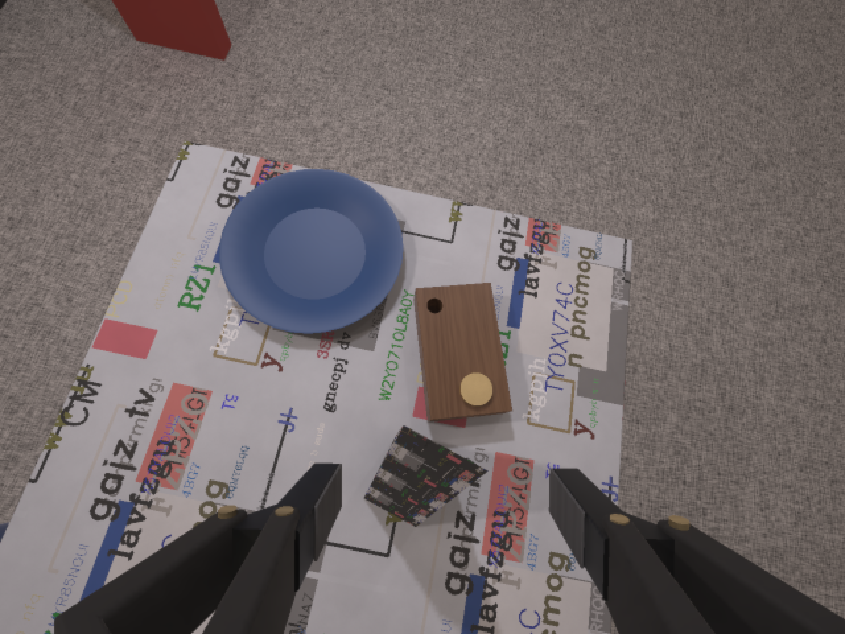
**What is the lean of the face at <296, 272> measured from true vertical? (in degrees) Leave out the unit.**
90

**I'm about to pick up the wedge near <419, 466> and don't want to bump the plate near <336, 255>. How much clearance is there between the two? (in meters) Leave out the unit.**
0.120

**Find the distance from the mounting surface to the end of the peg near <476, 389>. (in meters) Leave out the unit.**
0.006

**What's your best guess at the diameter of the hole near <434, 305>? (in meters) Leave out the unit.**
0.017

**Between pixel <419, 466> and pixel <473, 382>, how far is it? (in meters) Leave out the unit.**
0.133

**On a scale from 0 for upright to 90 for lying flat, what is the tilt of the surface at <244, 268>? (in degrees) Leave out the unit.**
69

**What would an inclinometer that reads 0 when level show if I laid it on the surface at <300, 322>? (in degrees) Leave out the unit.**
20

